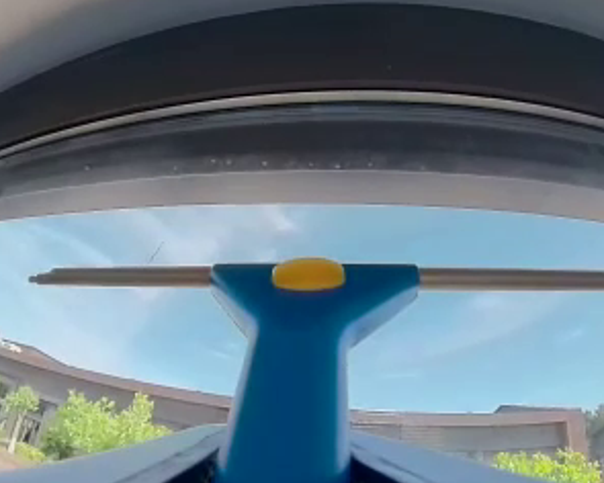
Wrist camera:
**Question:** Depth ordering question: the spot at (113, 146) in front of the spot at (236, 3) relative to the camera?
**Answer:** No

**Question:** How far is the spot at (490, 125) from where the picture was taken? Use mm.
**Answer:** The depth is 292 mm.

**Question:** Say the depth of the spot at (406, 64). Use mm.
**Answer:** Roughly 276 mm from the viewpoint.

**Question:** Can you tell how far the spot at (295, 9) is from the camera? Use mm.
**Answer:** It's about 279 mm away.

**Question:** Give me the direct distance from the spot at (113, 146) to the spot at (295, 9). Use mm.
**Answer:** I'd say 269 mm.

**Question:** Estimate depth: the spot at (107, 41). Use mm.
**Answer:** About 298 mm.

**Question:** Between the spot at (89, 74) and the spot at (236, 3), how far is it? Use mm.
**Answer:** That's roughly 200 mm.

